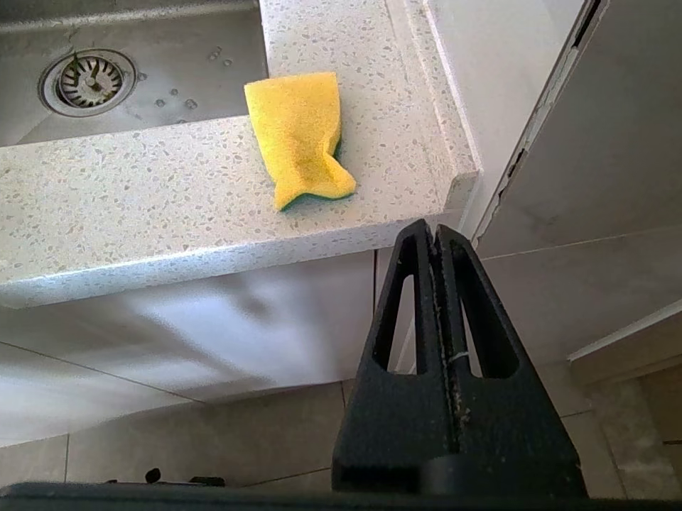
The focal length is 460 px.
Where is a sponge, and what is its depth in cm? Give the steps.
Position in the image: (302, 139)
Edges: (259, 147), (341, 132)
Span in pixels = √((341 − 259)² + (147 − 132)²) = 83 px
Real span ≈ 5.0 cm
Depth = focal length × real span / span in pixels = 460 × 5.0 / 83 = 27.7 cm
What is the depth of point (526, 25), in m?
0.189
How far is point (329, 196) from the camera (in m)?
0.266
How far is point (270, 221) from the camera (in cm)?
26.4
